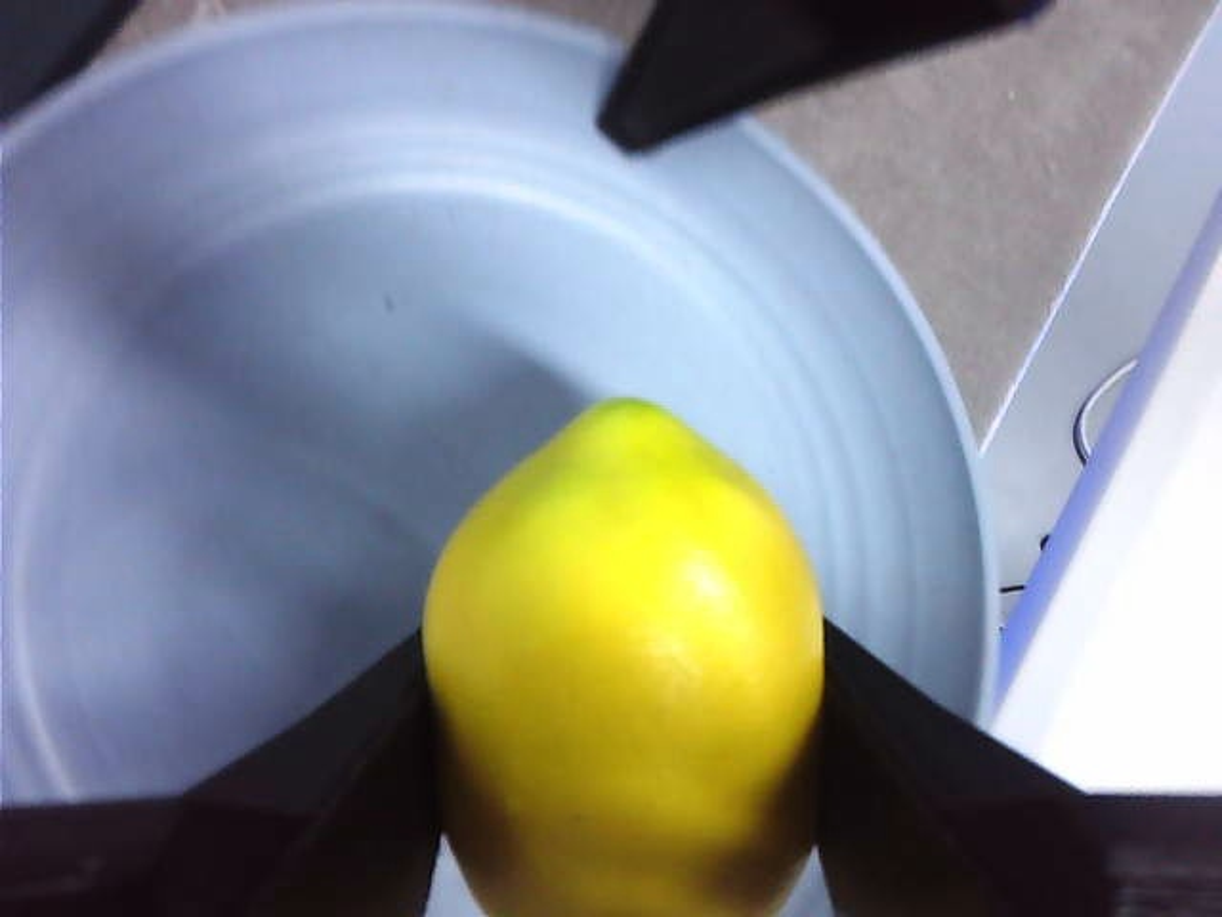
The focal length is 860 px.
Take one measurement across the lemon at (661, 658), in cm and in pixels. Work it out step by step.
Physical span ≈ 5.1 cm
Opposite edges: (426, 658), (821, 658)
Apparent span = 821 − 426 = 395 px
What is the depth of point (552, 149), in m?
0.208
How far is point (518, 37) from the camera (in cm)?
19.0
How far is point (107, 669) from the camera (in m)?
0.173
